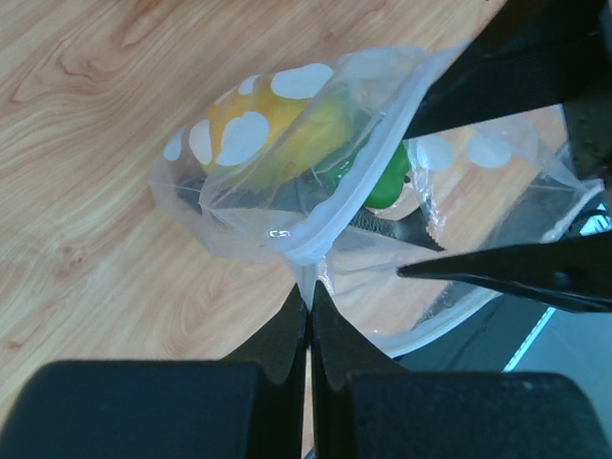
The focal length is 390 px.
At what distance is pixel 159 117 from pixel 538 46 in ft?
0.85

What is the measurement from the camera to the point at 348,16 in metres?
0.35

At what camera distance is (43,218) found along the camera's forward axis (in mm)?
284

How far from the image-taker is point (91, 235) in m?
0.29

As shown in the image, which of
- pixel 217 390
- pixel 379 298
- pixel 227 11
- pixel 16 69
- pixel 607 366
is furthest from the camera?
pixel 607 366

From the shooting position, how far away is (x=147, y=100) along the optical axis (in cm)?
30.0

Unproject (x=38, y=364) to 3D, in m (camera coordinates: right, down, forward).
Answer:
(-0.199, 0.100, 0.290)

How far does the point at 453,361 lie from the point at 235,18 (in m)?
0.39

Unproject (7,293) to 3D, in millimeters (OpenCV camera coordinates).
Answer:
(-214, 46, 281)

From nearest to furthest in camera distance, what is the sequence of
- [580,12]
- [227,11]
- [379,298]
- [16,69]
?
[580,12] < [16,69] < [227,11] < [379,298]

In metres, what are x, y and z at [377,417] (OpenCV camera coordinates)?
(0.006, 0.015, 0.030)

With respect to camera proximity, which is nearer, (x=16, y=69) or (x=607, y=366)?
(x=16, y=69)

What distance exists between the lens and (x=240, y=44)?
0.32 metres

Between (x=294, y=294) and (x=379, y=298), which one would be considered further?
(x=379, y=298)

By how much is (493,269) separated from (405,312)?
27.0 centimetres

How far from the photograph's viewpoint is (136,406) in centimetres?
3.1

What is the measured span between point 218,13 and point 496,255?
0.29m

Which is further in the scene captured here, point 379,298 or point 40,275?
point 379,298

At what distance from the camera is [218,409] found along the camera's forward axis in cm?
3.0

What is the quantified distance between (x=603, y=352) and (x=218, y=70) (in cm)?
55.5

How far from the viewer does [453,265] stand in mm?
147

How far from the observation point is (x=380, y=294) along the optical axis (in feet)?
1.25

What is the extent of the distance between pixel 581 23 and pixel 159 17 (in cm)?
28.0
